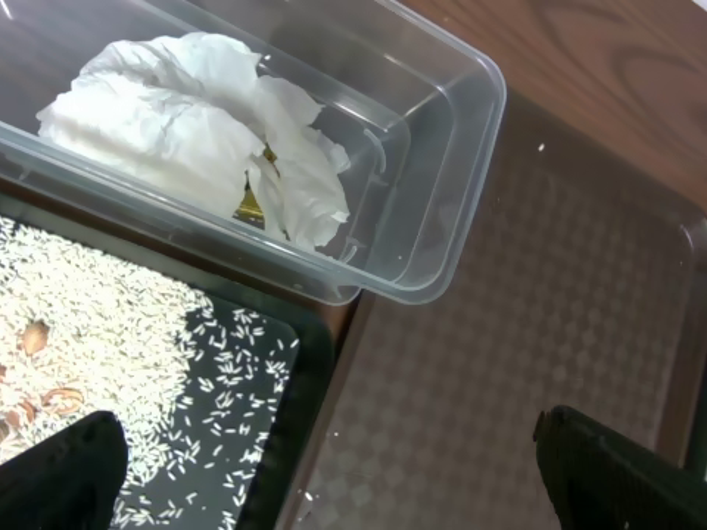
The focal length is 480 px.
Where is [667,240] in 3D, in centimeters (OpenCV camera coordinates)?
(27.1, -2.1, 42.5)

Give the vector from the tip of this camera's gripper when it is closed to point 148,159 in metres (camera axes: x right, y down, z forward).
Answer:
(-0.088, -0.082, 0.119)

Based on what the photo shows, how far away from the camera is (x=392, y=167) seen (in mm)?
325

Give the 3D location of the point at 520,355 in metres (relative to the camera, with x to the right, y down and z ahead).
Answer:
(0.123, 0.067, 0.360)

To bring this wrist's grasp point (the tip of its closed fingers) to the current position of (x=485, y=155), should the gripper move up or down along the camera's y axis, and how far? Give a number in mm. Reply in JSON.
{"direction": "up", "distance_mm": 87}

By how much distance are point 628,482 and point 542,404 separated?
1.053ft

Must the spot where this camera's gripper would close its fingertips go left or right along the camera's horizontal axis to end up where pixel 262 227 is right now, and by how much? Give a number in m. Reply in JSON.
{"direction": "left", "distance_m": 0.042}

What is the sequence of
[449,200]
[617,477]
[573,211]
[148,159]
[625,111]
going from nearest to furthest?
1. [617,477]
2. [148,159]
3. [449,200]
4. [573,211]
5. [625,111]

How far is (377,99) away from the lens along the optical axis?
31.6 centimetres

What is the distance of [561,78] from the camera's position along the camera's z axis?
401 mm

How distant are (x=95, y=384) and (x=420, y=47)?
0.818 ft

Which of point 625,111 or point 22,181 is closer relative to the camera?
point 22,181

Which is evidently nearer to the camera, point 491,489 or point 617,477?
point 617,477

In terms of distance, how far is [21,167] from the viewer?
0.246 metres

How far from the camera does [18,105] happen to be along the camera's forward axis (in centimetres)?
25.3

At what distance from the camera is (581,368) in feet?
1.244

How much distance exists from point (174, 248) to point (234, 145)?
3.12 inches

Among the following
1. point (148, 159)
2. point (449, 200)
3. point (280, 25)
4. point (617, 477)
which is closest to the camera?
point (617, 477)

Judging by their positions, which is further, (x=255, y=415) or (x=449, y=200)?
(x=255, y=415)

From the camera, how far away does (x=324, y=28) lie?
0.259 m

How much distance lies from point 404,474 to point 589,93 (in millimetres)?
341

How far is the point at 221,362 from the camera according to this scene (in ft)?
0.920

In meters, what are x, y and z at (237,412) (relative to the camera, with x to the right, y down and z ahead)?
(-0.069, 0.088, 0.282)

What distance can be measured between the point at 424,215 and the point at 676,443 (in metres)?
0.325

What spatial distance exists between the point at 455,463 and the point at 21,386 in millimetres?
271

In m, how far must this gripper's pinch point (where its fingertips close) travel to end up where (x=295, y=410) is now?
0.210

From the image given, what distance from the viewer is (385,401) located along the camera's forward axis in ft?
1.041
